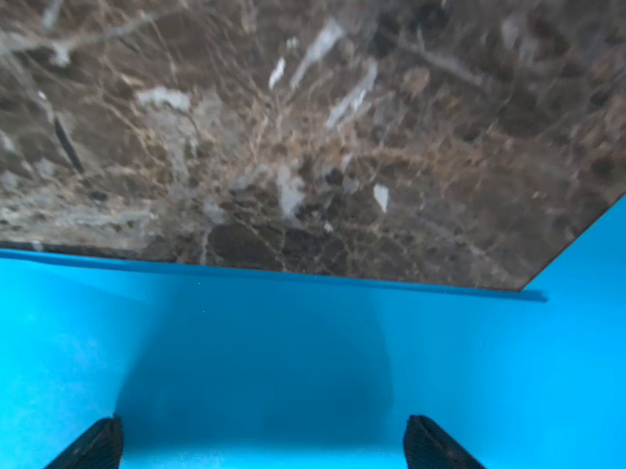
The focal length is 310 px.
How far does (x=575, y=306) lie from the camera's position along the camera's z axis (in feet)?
0.44

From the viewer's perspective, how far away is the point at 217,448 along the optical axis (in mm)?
94

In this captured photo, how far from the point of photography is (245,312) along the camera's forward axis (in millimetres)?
98

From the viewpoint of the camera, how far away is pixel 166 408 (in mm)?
90

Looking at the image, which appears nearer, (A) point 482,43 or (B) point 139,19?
(B) point 139,19

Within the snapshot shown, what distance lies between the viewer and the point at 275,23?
0.327 ft

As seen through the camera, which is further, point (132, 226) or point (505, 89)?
point (505, 89)

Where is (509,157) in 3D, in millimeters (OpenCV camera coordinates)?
(67, -25, 124)

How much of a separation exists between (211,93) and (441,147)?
7.9 cm

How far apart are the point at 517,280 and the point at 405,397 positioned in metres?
0.06

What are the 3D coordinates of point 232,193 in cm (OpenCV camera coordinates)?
(-2.6, -1.2, 9.7)

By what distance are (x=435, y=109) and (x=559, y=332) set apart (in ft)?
0.30

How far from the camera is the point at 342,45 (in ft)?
0.35

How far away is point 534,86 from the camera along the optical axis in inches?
4.96

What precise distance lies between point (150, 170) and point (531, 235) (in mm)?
135

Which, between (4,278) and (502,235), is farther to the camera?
(502,235)

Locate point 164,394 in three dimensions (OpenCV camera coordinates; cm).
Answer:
(-4.8, 4.8, 9.0)

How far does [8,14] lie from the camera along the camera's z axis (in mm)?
78

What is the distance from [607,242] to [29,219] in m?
0.20

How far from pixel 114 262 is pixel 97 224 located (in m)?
0.01

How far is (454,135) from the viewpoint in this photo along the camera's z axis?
0.388 feet
